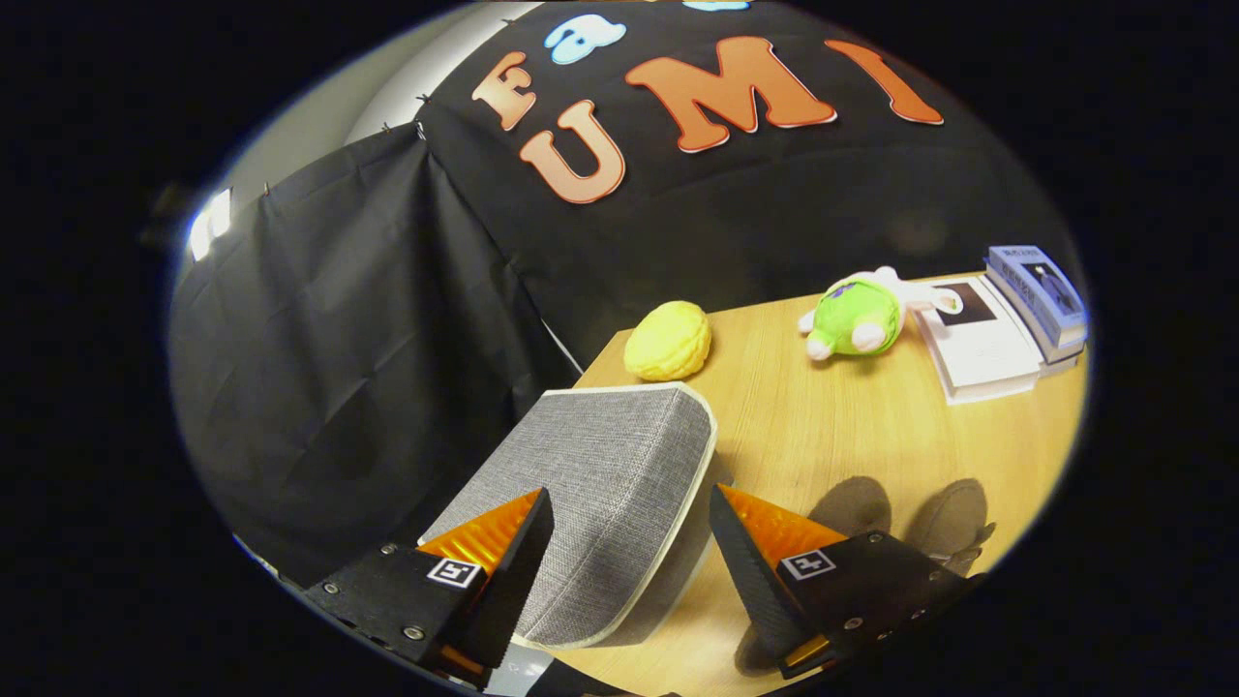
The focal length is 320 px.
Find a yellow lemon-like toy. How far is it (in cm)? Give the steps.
Location: (668, 338)
Opposite edges: (626, 341), (711, 341)
Size in pixels = 711 - 626 = 85 px
Real size ≈ 14.9 cm
Distance from the camera = focal length * real size / size in pixels = 320 * 14.9 / 85 = 56.1 cm
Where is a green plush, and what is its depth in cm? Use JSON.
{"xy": [856, 314], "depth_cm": 31.8}
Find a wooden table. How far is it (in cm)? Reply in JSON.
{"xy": [851, 436], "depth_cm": 29.7}
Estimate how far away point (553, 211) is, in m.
0.806
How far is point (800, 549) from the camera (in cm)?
7.6
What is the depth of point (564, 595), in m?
0.138
